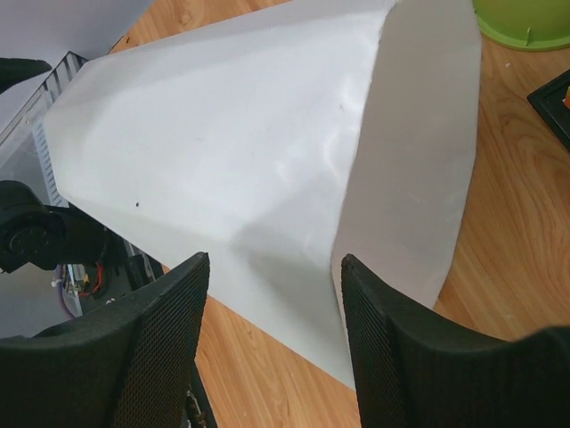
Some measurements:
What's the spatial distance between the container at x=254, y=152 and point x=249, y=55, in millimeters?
44 mm or so.

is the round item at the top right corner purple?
No, it's green.

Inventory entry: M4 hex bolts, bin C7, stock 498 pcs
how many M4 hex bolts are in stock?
There are 498 pcs of M4 hex bolts in stock.

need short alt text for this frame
Bent white sheet in front of robot gripper

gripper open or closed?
Open.

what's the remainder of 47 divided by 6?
The remainder is 5, since 6 times 7 is 42.

